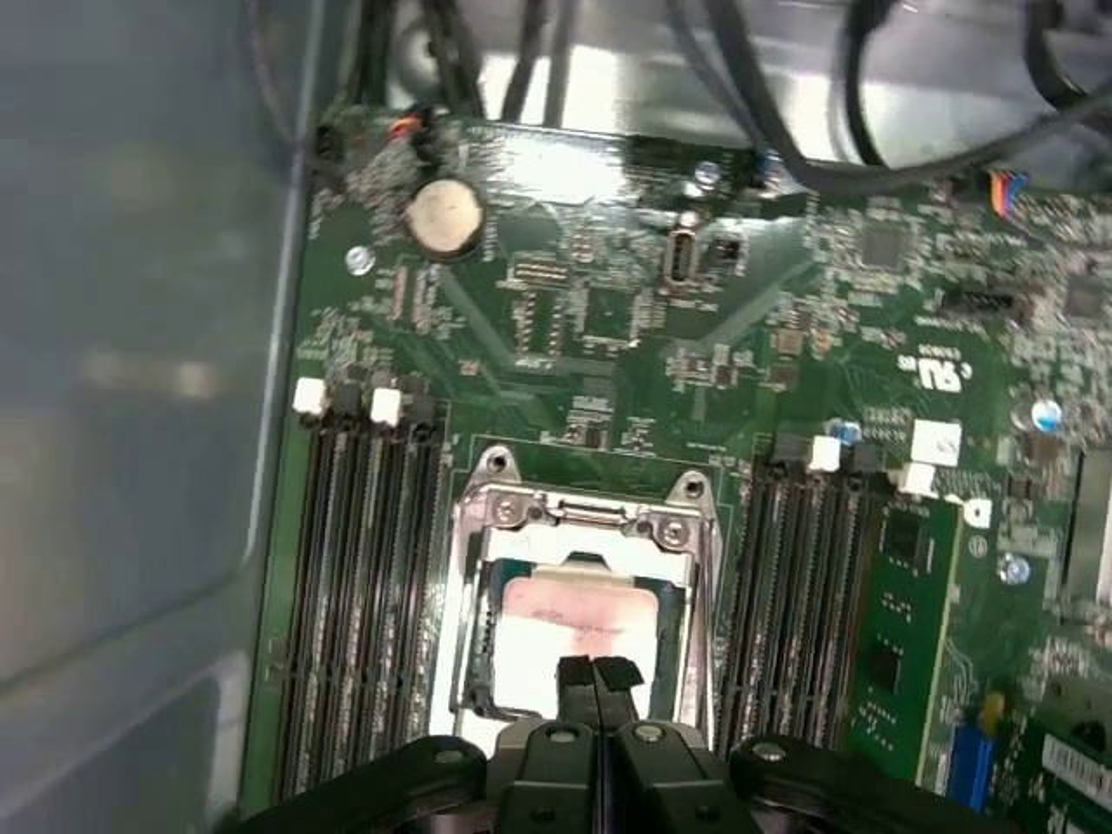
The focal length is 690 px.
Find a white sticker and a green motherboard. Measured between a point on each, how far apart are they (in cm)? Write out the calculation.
White sticker: pixel (935, 442), depth ≈ 19.3 cm
Green motherboard: pixel (622, 311), depth ≈ 19.5 cm
Offset in the image plane ≈ 9.6 cm
Depth offset = 19.5 − 19.3 = 0.2 cm
Straight-line distance = √(offset in the image plane² + depth offset²) = √(9.6² + 0.2²) = 9.6 cm
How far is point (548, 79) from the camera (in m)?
0.21
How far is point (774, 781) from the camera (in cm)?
10.2
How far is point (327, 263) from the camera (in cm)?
19.7
